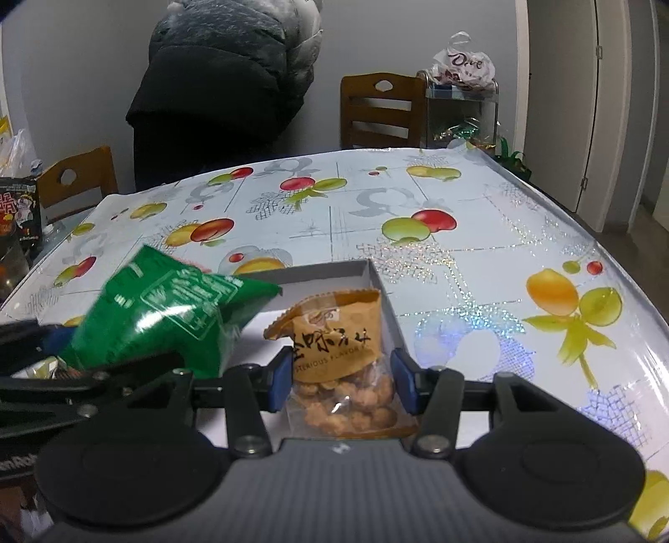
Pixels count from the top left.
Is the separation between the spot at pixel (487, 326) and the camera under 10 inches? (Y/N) Y
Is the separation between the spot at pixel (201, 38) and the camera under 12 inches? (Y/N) N
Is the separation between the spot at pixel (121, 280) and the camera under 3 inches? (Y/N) N
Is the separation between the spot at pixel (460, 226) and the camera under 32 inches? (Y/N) Y
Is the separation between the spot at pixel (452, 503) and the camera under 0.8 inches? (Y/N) N
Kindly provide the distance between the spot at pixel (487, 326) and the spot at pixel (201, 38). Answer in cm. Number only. 83.2
